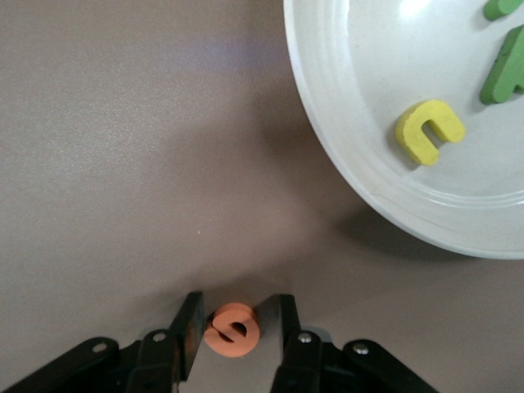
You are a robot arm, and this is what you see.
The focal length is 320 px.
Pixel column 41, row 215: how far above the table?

Its height is 0.000 metres.

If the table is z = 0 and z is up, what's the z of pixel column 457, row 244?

Its height is 0.027 metres.

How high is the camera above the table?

The camera is at 0.144 metres.

